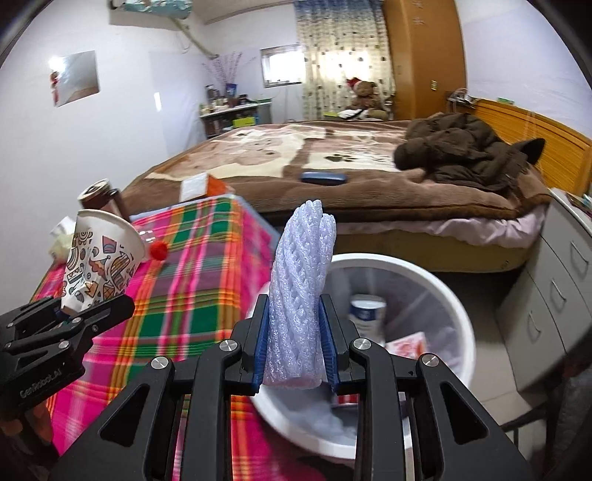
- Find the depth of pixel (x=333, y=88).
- Approx. 203.7 centimeters
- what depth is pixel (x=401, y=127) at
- Approx. 138.2 centimeters
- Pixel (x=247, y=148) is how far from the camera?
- Approx. 111.5 centimeters
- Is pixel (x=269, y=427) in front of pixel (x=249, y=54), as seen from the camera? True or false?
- True
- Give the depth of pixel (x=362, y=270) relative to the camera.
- Approx. 29.3 centimeters
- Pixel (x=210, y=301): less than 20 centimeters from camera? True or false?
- False
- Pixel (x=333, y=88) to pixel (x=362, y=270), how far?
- Approx. 251.1 centimeters
